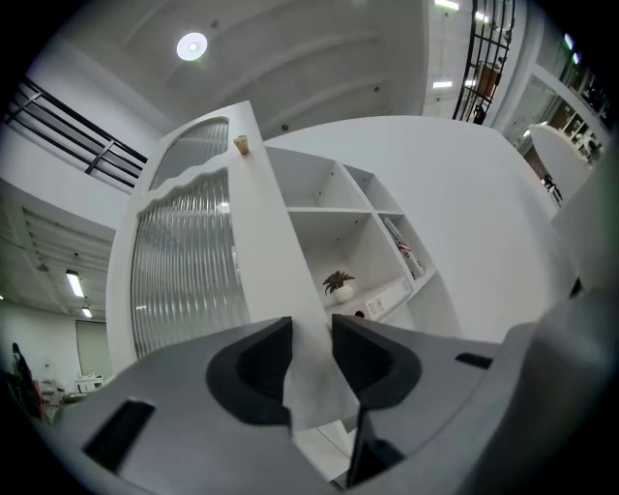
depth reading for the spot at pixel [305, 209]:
365mm
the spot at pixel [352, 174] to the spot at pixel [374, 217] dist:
343mm
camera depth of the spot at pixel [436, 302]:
541mm
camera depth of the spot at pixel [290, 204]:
667mm
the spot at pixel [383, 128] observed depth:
1065mm
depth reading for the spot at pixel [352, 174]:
698mm
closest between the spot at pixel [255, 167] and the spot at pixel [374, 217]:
the spot at pixel [255, 167]
